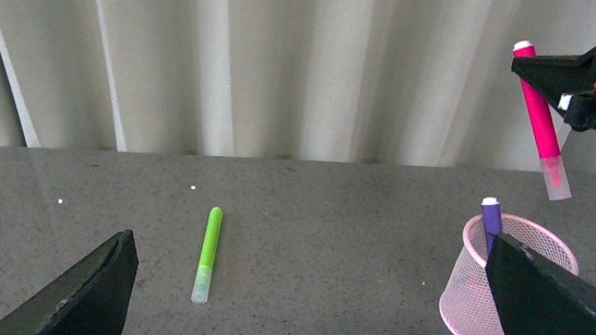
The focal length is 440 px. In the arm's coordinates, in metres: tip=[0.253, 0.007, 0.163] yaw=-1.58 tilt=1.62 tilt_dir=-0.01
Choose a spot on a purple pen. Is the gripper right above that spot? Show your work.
Purple pen: at (490, 205)
Spot straight below the gripper: below the picture
Offset right in the picture ~ 0.192 m
Offset up in the picture ~ 0.241 m
Picture right, in the arm's axes = (cos(yaw), sin(yaw)) = (cos(-1.58), sin(-1.58)) = (-0.009, -1.000)
Picture up, in the arm's axes = (-sin(yaw), cos(yaw)) = (1.000, -0.009)
Move = offset right * picture right + offset up * picture up = 0.192 * (-0.009, -1.000) + 0.241 * (1.000, -0.009) = (0.239, -0.194) m
Target = tip + move = (0.253, 0.007) + (0.239, -0.194) = (0.492, -0.187) m
Distance to move = sqrt(0.239**2 + (-0.194)**2) = 0.308 m
Lined up (within 0.02 m)? 0.308 >= 0.02, so no
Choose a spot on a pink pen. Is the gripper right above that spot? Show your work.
Pink pen: at (538, 110)
Spot straight below the gripper: below the picture
Offset right in the picture ~ 0.203 m
Offset up in the picture ~ 0.235 m
Picture right, in the arm's axes = (cos(yaw), sin(yaw)) = (cos(-1.58), sin(-1.58)) = (-0.009, -1.000)
Picture up, in the arm's axes = (-sin(yaw), cos(yaw)) = (1.000, -0.009)
Move = offset right * picture right + offset up * picture up = 0.203 * (-0.009, -1.000) + 0.235 * (1.000, -0.009) = (0.233, -0.205) m
Target = tip + move = (0.253, 0.007) + (0.233, -0.205) = (0.486, -0.198) m
Distance to move = sqrt(0.233**2 + (-0.205)**2) = 0.310 m
Lined up (within 0.02 m)? 0.310 >= 0.02, so no
